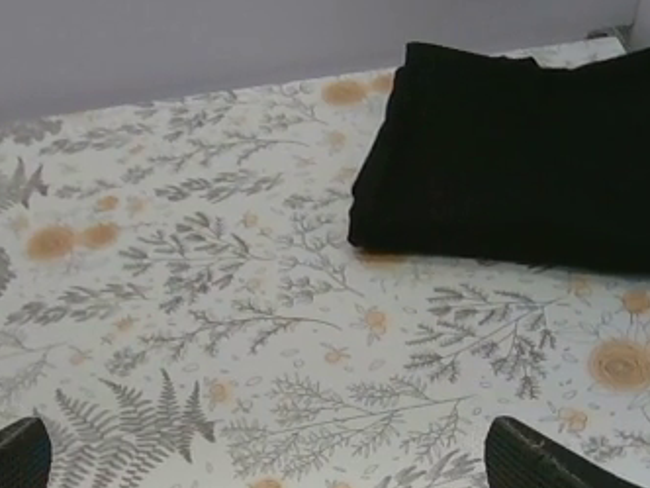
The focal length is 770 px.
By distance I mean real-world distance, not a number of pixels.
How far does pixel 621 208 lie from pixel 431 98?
18.2 cm

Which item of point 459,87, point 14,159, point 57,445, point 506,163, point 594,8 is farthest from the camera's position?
point 594,8

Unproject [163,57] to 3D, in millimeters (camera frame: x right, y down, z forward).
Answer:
(-150, -170, 727)

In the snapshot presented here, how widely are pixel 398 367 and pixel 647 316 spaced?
0.163 metres

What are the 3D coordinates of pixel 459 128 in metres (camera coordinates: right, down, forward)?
(0.102, -0.087, 0.613)

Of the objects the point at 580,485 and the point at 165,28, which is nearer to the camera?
the point at 580,485

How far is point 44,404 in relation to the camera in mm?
490

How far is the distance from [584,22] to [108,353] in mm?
525

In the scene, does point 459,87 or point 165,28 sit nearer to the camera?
point 459,87

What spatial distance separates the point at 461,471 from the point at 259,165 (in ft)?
1.043

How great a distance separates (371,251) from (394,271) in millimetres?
25

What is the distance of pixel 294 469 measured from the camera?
0.443 metres

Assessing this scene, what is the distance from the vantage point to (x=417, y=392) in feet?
1.560

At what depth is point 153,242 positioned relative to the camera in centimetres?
59.4

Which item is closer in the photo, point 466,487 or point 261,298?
point 466,487

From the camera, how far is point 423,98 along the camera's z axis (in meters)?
0.640

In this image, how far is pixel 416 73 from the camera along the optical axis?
65.5cm

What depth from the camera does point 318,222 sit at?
594 mm

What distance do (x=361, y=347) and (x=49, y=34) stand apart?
1.383 ft

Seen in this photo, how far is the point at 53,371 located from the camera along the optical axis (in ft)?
1.672

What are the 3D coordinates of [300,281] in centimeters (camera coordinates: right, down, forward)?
(-1.8, 2.7, 55.1)

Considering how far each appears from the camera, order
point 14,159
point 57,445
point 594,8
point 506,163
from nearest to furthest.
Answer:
point 57,445 < point 506,163 < point 14,159 < point 594,8

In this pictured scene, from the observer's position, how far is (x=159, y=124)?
706 mm
